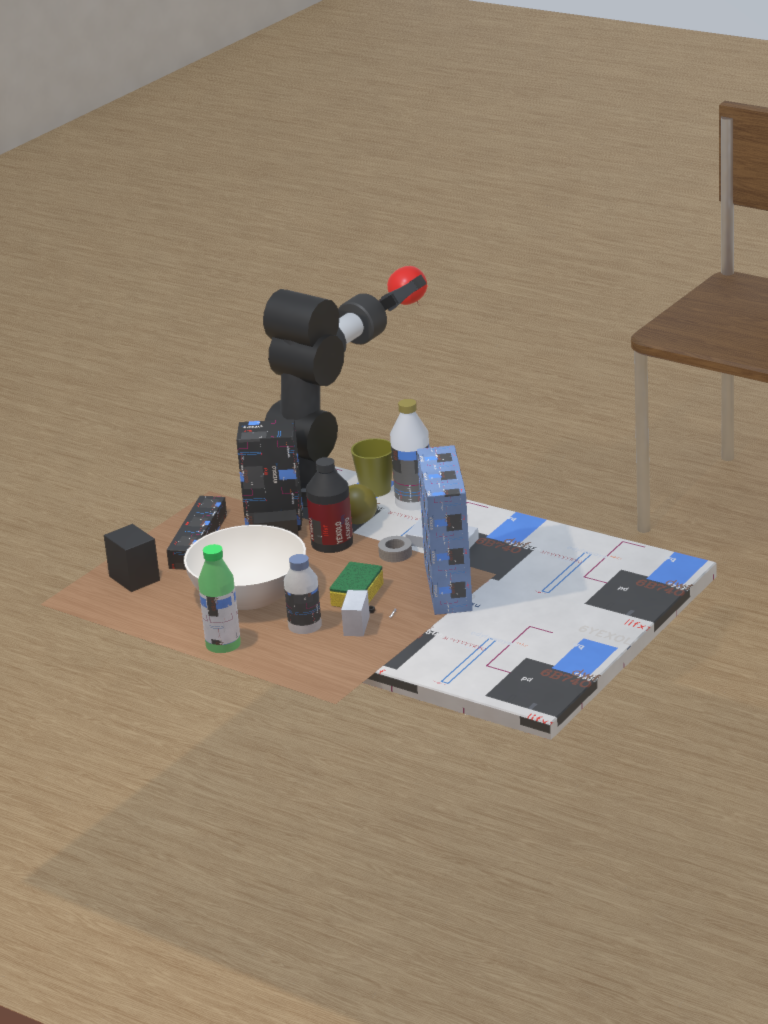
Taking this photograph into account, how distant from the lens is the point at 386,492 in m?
4.30

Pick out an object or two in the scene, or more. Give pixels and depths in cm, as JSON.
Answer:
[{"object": "bowl", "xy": [250, 561], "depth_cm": 408.6}, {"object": "block", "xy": [355, 613], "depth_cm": 388.6}]

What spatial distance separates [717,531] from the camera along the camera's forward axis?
5502mm

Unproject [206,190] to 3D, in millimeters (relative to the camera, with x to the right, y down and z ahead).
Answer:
(-524, -949, 7486)

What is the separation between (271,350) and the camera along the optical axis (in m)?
4.21

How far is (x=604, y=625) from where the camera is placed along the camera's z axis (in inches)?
153.00

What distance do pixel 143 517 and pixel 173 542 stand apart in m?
1.61

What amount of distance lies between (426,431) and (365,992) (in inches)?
36.95

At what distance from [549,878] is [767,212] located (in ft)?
10.13

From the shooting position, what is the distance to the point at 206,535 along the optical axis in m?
4.06

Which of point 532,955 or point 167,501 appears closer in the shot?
point 532,955

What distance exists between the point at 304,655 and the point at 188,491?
200.5 cm

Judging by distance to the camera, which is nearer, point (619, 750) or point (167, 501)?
point (619, 750)

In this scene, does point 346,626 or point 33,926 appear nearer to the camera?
point 346,626

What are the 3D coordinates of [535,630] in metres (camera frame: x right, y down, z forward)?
(0.232, 0.182, 3.887)

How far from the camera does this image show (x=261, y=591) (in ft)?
12.89

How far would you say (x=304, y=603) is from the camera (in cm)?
389.5

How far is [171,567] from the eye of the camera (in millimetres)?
4125
